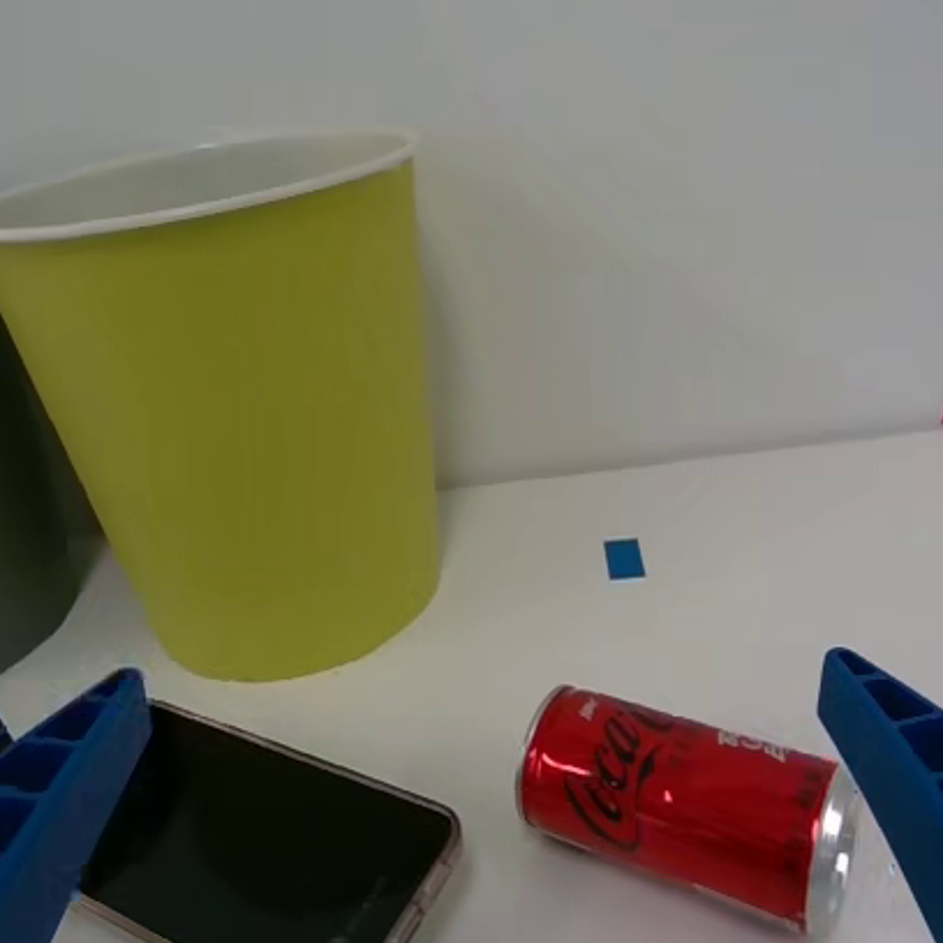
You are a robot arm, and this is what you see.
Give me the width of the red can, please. Approx. 5.1cm.
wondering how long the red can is Approx. 10.7cm.
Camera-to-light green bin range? Approx. 37.4cm.
